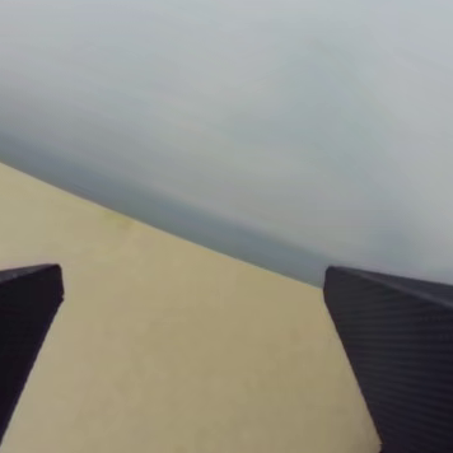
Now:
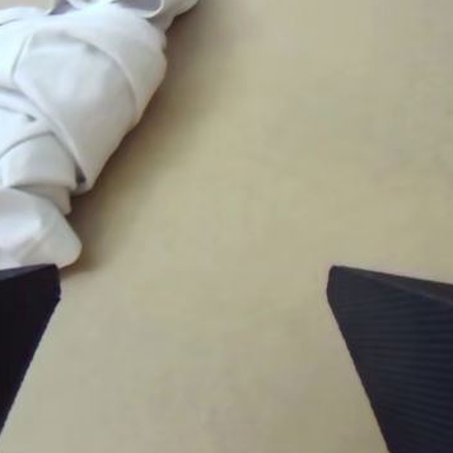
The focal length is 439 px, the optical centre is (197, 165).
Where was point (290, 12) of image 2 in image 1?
[235, 372]
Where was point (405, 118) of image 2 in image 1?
out of view
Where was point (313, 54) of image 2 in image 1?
[243, 430]
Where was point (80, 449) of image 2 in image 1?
out of view
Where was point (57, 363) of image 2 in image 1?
out of view
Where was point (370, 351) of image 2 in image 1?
on the gripper
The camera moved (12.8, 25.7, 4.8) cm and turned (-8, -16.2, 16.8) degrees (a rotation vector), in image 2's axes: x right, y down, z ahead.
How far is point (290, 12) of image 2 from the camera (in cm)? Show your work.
In image 1: (235, 372)
Lens distortion: too large to triangulate
Depth ≈ 36.3 cm
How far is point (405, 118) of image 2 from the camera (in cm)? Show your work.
In image 1: out of view, so can't triangulate
Depth ≈ 26.1 cm
